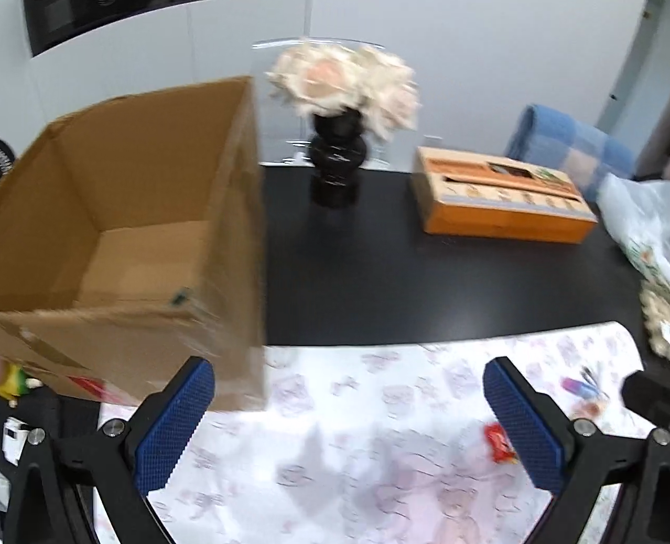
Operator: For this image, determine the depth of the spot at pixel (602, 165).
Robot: about 25.4 in
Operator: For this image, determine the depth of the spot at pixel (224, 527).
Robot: about 9.1 in
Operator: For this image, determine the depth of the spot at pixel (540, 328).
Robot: about 15.1 in
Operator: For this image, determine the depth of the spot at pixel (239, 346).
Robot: about 8.2 in
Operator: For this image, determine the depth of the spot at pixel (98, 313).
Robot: about 5.0 in
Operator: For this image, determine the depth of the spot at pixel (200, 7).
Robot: about 29.6 in
